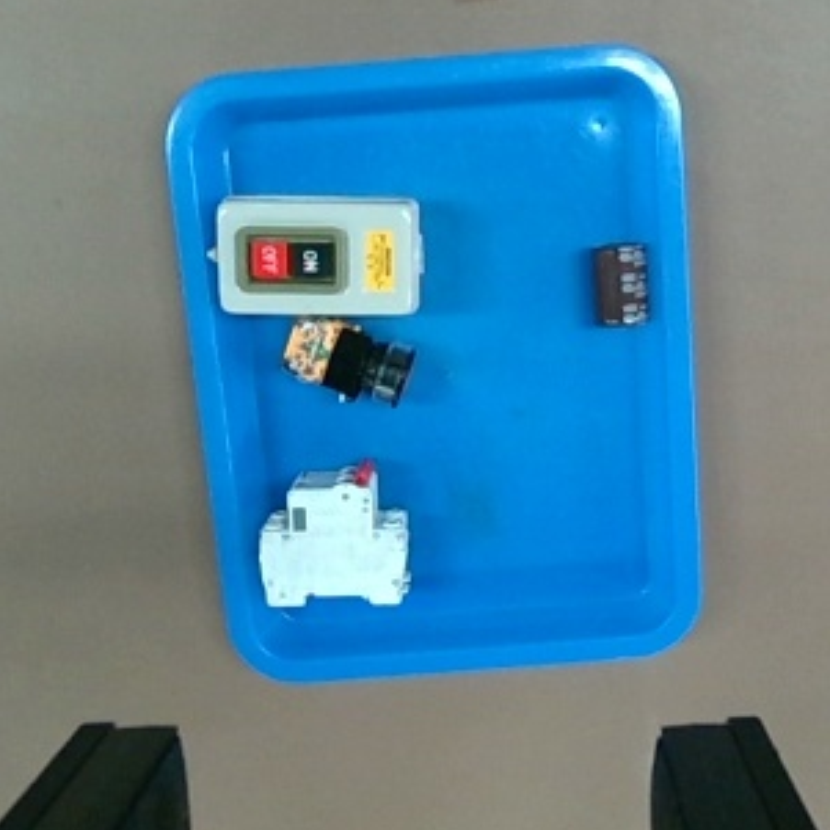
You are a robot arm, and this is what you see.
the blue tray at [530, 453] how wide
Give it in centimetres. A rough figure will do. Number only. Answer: 26
